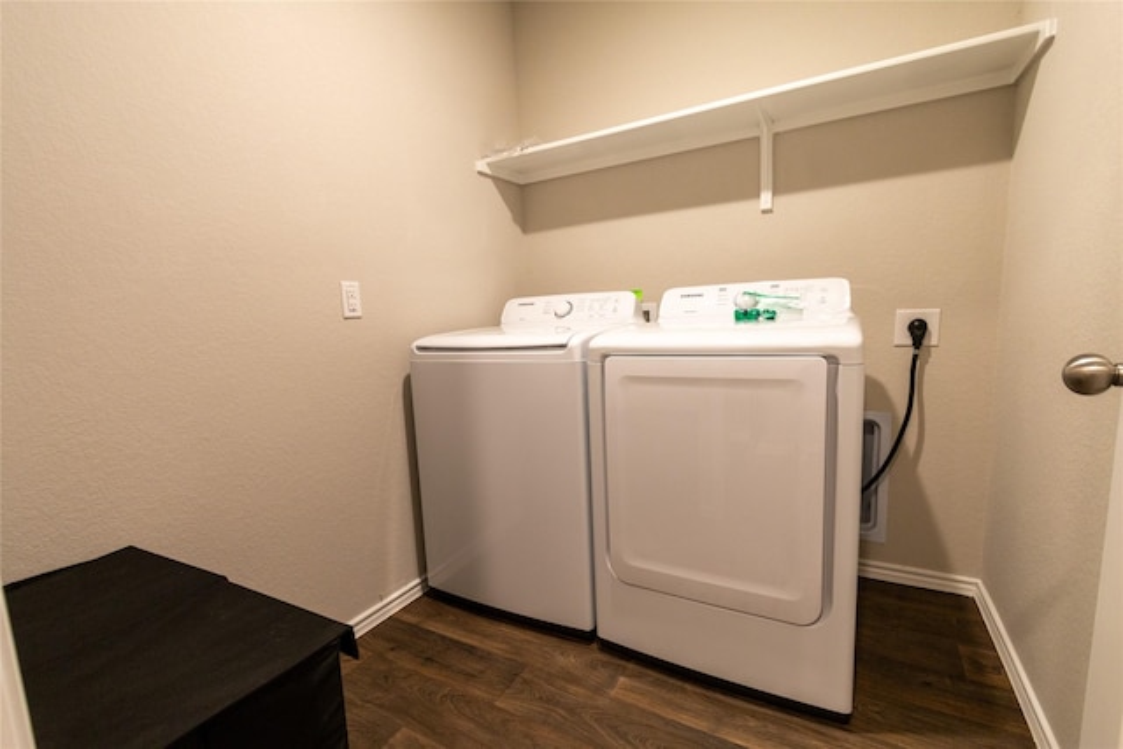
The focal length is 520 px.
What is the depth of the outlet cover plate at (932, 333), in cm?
164.7
